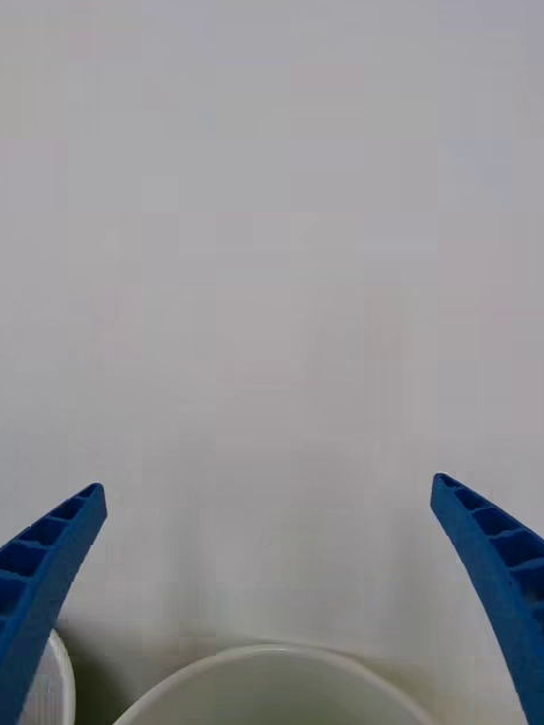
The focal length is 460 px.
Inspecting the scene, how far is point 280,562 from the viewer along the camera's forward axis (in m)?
0.259

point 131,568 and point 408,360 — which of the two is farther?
point 131,568

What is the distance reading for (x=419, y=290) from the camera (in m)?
0.241

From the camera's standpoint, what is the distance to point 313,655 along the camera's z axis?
26.4 cm

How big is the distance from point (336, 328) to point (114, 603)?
22.2cm

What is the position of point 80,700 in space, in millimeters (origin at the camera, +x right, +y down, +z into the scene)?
(-132, 233, 306)

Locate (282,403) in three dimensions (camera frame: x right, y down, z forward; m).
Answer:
(0.006, 0.022, 0.250)

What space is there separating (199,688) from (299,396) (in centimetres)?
18.1

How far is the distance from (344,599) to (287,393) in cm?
12.3

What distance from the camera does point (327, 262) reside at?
0.813 ft

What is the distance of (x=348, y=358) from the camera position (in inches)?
9.55

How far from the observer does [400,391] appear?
24.2 centimetres

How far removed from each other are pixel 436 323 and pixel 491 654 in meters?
0.186

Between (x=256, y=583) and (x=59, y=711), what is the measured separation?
137 mm

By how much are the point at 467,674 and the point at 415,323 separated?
0.201 m

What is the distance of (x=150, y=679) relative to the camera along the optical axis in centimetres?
29.4

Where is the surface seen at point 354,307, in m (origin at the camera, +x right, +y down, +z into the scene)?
(0.044, -0.029, 0.243)

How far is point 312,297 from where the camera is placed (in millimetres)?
247

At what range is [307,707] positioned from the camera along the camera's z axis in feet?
0.891
